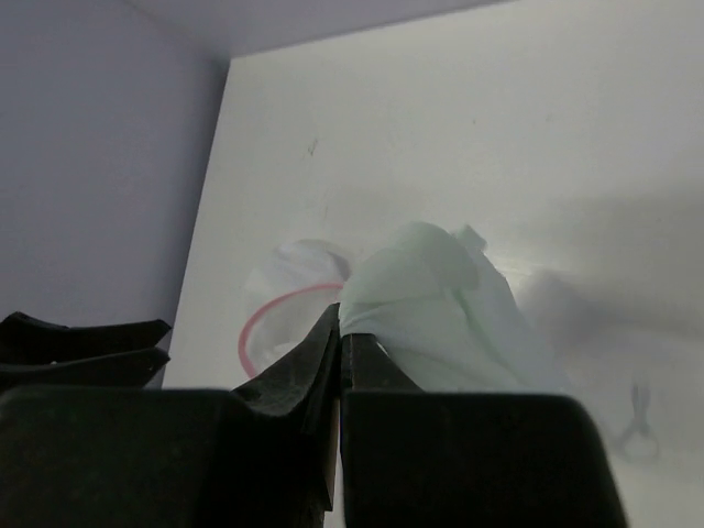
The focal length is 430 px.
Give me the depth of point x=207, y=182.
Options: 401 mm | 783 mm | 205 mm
783 mm
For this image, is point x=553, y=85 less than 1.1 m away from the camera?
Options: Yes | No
Yes
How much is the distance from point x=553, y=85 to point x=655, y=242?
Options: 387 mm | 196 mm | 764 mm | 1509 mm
196 mm
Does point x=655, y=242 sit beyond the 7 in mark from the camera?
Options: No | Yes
Yes
